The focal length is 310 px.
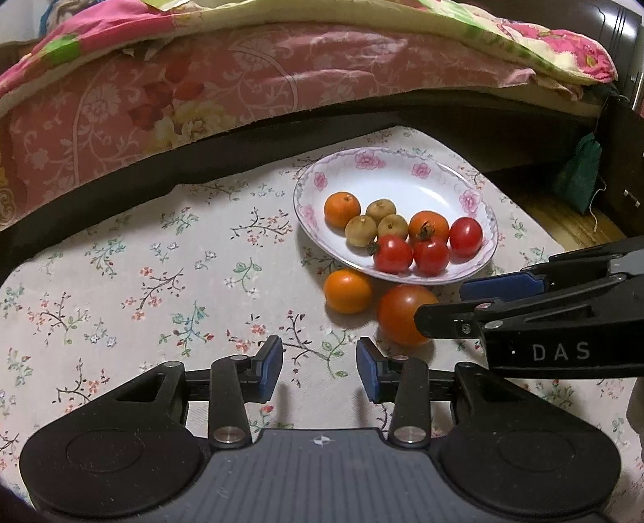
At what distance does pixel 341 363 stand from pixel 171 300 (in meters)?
0.139

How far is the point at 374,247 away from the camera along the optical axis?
228 mm

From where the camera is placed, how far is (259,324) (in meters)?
0.212

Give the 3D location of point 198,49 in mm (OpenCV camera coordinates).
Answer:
(-124, -215, 237)

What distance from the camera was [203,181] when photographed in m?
0.317

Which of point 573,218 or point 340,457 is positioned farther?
point 573,218

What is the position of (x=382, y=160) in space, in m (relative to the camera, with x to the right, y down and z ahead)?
(0.066, -0.110, 0.318)

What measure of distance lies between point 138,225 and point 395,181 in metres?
0.274

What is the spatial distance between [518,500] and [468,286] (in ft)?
0.530

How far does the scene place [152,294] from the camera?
0.222 meters

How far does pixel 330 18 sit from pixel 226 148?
20.7 cm

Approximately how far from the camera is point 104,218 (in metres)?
0.277

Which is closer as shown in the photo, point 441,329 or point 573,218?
point 441,329

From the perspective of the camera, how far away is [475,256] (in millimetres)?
233

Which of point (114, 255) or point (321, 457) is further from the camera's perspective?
point (114, 255)

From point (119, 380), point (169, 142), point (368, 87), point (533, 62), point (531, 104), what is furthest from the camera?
point (531, 104)

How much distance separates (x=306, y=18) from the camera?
10.81 inches

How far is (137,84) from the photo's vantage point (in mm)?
223

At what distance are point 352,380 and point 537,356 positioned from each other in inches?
5.11

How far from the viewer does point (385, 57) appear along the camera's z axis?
0.319 metres

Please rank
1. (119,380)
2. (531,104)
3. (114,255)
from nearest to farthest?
(119,380) < (114,255) < (531,104)

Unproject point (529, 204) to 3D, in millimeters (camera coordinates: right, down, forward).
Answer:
(694, -198, 845)

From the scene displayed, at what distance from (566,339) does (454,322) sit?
0.070m
